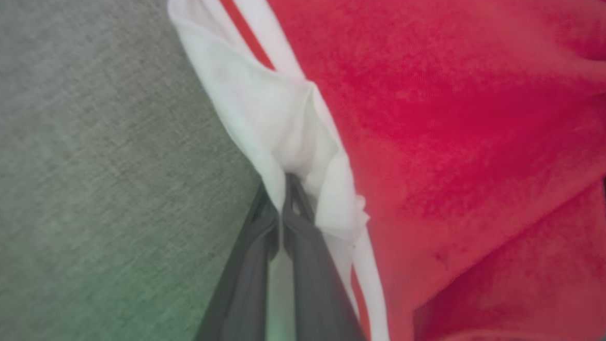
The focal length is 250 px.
Tell me the distance between the camera and the white sleeve at pixel [274, 114].
A: 50 centimeters
B: 15 centimeters
C: 8 centimeters
D: 27 centimeters
C
Estimate how far from the lens pixel [394, 82] is.
A: 10 centimeters
B: 5 centimeters
A
how far away is pixel [214, 145] from the camera in this shot
A: 8 centimeters
B: 4 centimeters
A
Please report the distance between the lens and pixel [224, 166].
A: 15 centimeters
B: 9 centimeters
B
I'd like to know how much farther pixel [445, 177] is than pixel [75, 304] from where the camera is.
A: 3 centimeters
B: 8 centimeters
C: 4 centimeters
D: 6 centimeters
A
What's the distance from my viewpoint to pixel [466, 30]?
A: 5 centimeters
B: 10 centimeters
B
depth from camera for pixel [305, 156]
A: 9 centimeters
B: 4 centimeters
C: 18 centimeters
D: 37 centimeters
A
